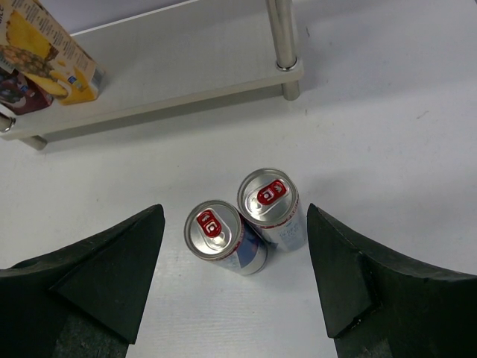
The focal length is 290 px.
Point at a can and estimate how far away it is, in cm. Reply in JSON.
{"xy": [219, 236], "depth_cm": 24.4}
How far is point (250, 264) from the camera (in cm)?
30.1
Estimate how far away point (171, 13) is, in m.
0.488
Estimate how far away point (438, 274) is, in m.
0.063
